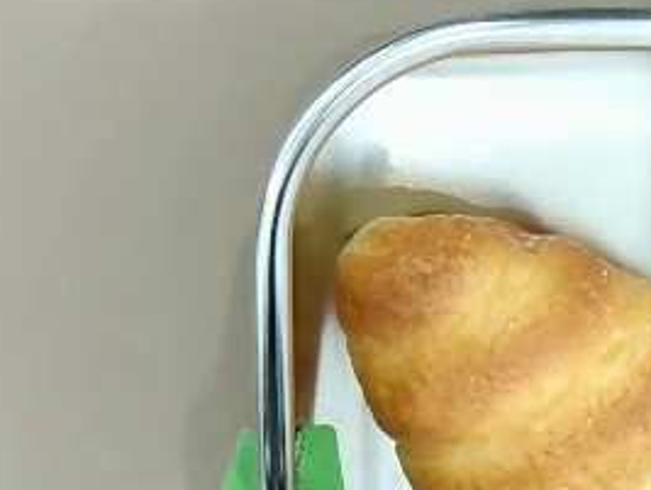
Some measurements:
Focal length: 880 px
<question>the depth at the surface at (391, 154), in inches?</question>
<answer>7 inches from the camera.</answer>
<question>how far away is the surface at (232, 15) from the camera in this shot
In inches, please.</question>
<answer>Its depth is about 7 inches.</answer>
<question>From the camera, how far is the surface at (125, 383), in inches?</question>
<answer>Approximately 8 inches.</answer>
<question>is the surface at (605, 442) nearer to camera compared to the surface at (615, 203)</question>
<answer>yes</answer>
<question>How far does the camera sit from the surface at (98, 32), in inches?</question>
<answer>About 7 inches.</answer>
